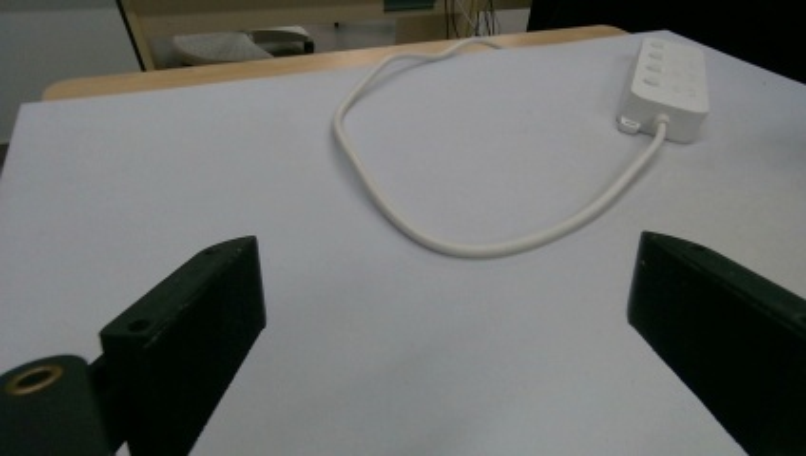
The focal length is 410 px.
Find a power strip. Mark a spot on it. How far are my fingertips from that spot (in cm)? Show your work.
Where the fingertips would meet: pixel (438, 255), depth ≈ 11.4 cm
Power strip: pixel (668, 84), depth ≈ 39.5 cm
Forward = object depth - fingertip depth = 39.5 - 11.4 = 28.1 cm
Right of the fingertips ≈ 24.6 cm
Down from the fingertips ≈ -14.6 cm
Total distance = √(forward² + right² + down²) = √(28.1² + 24.6² + (-14.6)²) = 40.1 cm
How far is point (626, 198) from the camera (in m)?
0.307
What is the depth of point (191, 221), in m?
0.255
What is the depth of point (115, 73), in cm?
117.2
